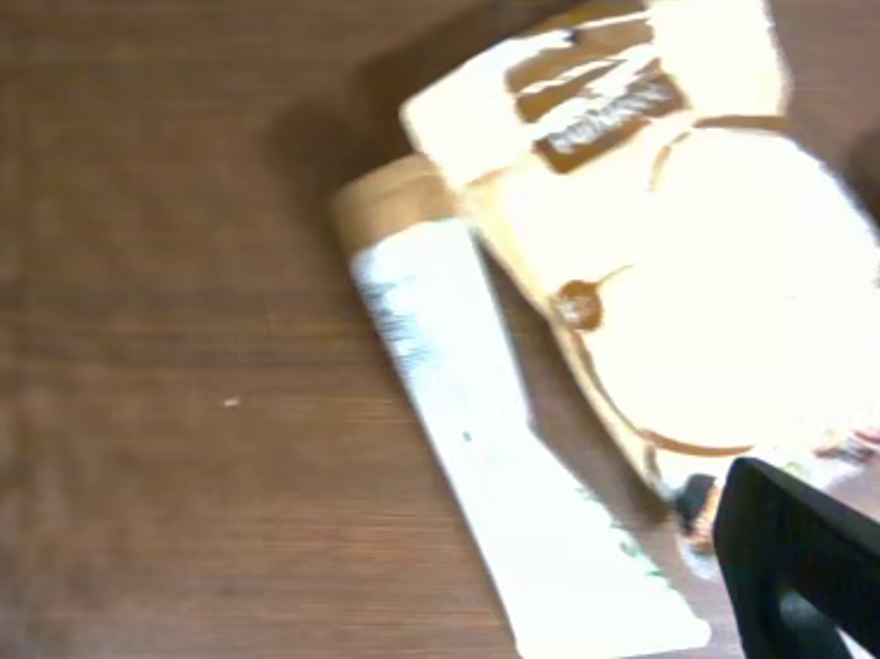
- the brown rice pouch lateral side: right
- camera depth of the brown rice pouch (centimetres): 32
